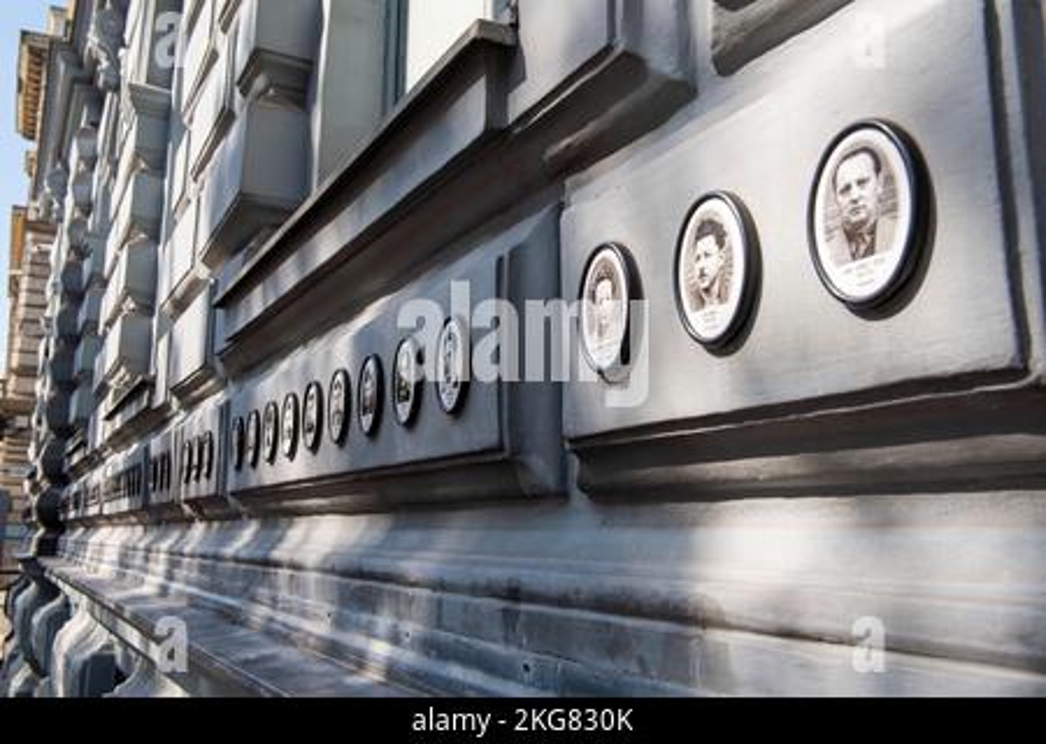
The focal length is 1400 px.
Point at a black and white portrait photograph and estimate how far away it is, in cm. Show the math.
Location: (865, 215)
Opposite edges: (858, 305), (875, 122)
Size in the image = sqrt((875 - 858)**2 + (305 - 122)**2) = 184 px
Physical size ~ 23.2 cm
Depth = focal length * physical size / size in the image = 1400 * 23.2 / 184 = 176.5 cm
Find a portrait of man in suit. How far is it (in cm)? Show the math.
Location: (605, 308)
Opposite edges: (603, 370), (607, 247)
Size in the image = sqrt((607 - 603)**2 + (370 - 247)**2) = 123 px
Physical size ~ 20.1 cm
Depth = focal length * physical size / size in the image = 1400 * 20.1 / 123 = 228.8 cm
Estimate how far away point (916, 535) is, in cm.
176.1
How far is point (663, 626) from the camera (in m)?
2.10
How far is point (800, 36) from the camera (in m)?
1.98
